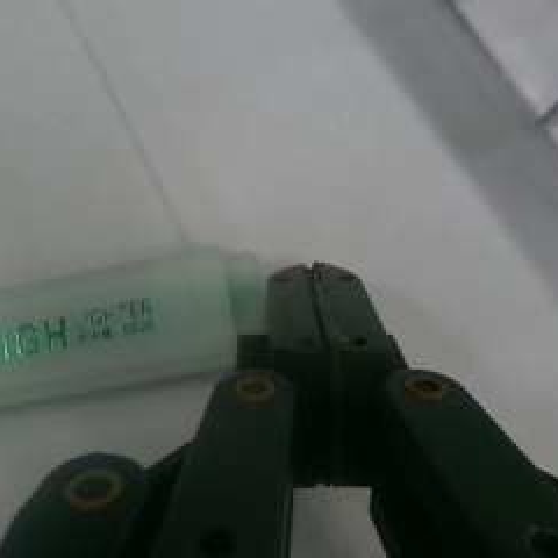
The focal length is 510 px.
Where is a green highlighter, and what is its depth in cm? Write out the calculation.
Location: (136, 322)
Opposite edges: (4, 289), (24, 401)
Size in pixels = sqrt((24 - 4)**2 + (401 - 289)**2) = 114 px
Actual size ~ 2.4 cm
Distance = focal length * actual size / size in pixels = 510 * 2.4 / 114 = 10.7 cm
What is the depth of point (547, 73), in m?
0.126
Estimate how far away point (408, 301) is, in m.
0.115
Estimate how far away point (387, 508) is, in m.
0.072
